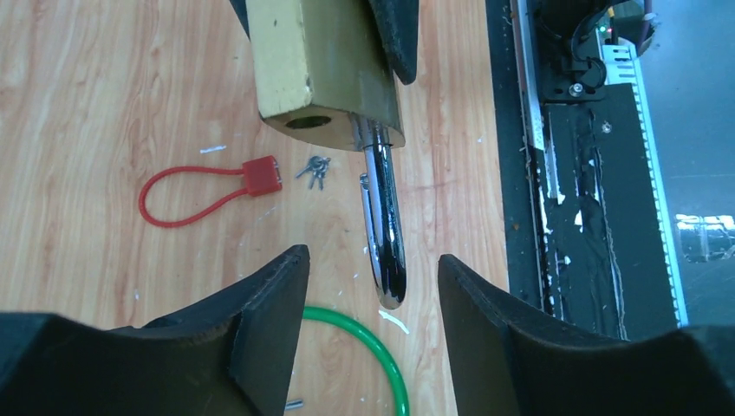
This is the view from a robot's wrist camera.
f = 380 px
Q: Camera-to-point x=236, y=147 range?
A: Maybe 38.2 cm.
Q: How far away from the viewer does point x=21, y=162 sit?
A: I'd estimate 37.3 cm.
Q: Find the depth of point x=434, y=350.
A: The camera is 34.1 cm from point x=434, y=350.
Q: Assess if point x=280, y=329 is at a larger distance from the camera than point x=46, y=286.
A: no
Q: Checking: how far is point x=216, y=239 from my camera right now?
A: Depth: 36.0 cm.
